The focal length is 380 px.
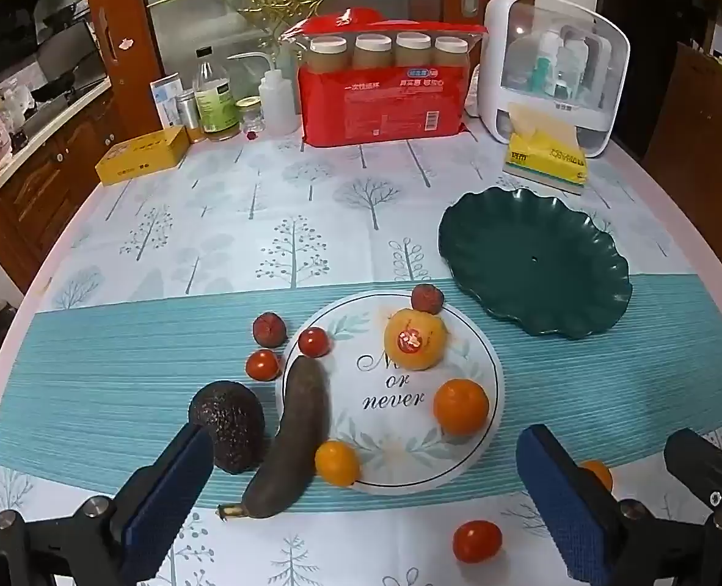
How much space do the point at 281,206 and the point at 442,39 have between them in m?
0.375

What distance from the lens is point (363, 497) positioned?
250 mm

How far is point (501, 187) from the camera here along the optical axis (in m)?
0.516

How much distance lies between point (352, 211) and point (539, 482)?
0.425 metres

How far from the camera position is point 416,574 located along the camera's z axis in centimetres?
20.9

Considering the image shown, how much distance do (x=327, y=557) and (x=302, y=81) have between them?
1.936 ft

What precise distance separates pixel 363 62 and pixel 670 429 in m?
0.611

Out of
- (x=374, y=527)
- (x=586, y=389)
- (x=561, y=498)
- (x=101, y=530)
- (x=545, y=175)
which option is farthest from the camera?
(x=545, y=175)

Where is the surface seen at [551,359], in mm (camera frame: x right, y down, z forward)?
(182, 61, 322)

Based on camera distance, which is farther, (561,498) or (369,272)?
(369,272)

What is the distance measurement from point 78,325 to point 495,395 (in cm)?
47.7

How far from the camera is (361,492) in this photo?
254mm

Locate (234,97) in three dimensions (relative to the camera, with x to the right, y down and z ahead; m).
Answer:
(-0.243, -0.385, 0.633)

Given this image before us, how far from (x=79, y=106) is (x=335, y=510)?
6.409ft

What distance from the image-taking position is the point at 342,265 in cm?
41.2

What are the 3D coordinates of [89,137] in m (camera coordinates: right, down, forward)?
(-1.306, -0.790, 1.356)

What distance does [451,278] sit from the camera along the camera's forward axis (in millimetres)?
394

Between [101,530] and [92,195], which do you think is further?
[92,195]

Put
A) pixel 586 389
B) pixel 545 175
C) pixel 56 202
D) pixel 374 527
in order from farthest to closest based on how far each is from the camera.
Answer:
1. pixel 56 202
2. pixel 545 175
3. pixel 586 389
4. pixel 374 527

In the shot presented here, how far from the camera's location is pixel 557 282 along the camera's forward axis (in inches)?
14.90

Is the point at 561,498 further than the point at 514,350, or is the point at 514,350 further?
the point at 514,350

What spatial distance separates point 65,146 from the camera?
1.182 metres

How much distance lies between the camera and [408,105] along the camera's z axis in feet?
1.829
